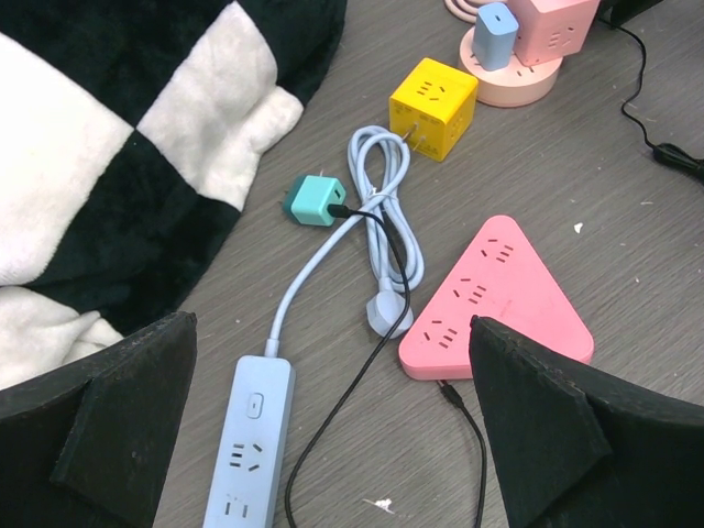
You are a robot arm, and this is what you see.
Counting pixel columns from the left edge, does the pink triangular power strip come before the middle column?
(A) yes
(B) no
(B) no

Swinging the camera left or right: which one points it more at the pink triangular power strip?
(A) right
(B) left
(A) right

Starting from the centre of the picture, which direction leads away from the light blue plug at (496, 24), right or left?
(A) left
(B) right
(A) left

